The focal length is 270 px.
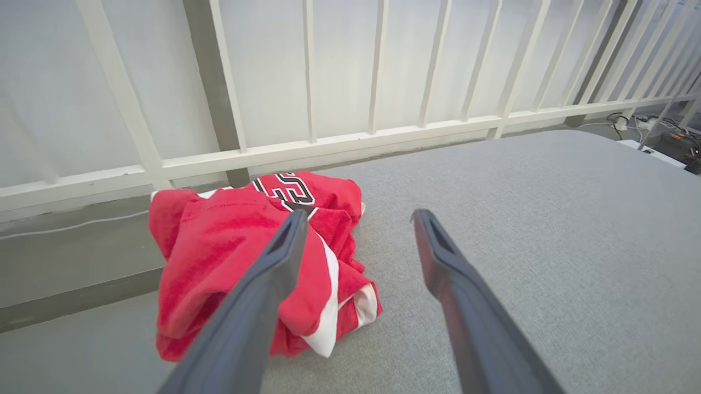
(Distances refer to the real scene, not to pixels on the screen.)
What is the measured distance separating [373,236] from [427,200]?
0.103 metres

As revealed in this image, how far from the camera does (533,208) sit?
35.1 centimetres

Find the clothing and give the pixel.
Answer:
[240, 258]

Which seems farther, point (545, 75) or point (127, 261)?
point (545, 75)

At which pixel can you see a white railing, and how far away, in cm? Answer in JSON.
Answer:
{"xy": [339, 141], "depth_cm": 81.4}

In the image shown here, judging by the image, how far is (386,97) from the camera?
872 millimetres

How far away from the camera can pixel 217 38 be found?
53.8 centimetres

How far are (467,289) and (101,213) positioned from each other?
921mm

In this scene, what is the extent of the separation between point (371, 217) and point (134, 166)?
2.065 ft

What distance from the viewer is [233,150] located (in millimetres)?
711

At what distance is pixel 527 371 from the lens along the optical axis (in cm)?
5.3

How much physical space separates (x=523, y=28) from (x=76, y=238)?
144.9cm

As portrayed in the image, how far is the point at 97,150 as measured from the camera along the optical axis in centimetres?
59.9

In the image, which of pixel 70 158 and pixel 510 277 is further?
pixel 70 158

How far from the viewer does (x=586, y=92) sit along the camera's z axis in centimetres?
124.6

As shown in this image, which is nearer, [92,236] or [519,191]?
[519,191]

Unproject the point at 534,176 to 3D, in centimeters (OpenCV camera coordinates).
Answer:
(29.3, -3.0, 42.0)

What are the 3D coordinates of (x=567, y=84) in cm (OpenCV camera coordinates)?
(98.4, -50.2, 117.9)

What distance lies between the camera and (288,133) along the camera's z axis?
76.5 cm
